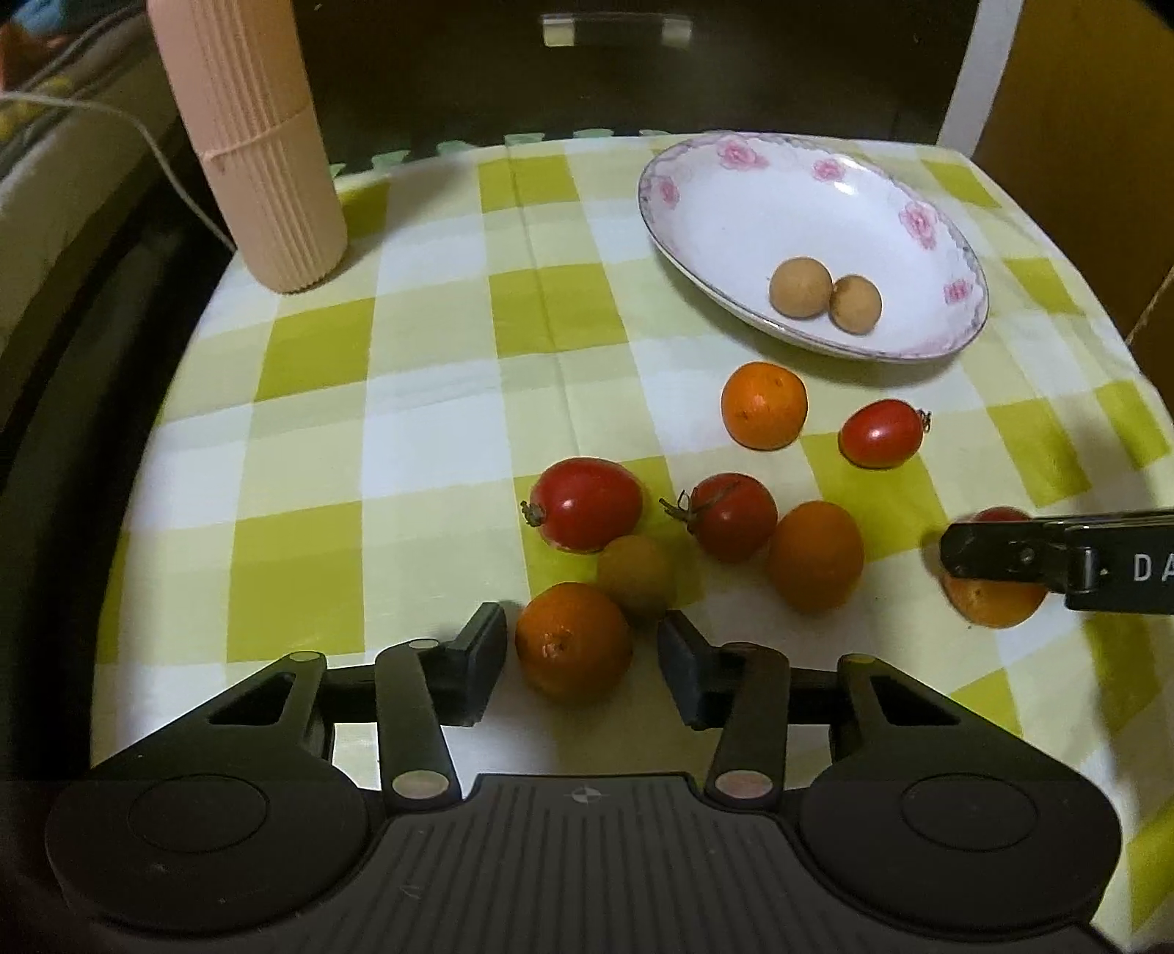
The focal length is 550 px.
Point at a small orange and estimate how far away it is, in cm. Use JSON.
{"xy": [764, 398], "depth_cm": 18.5}
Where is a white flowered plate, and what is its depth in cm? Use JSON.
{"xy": [731, 207], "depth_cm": 26.1}
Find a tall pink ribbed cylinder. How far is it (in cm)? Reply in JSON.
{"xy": [250, 144], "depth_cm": 16.0}
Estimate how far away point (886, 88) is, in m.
0.28
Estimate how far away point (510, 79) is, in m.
0.28
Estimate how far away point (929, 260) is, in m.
0.24
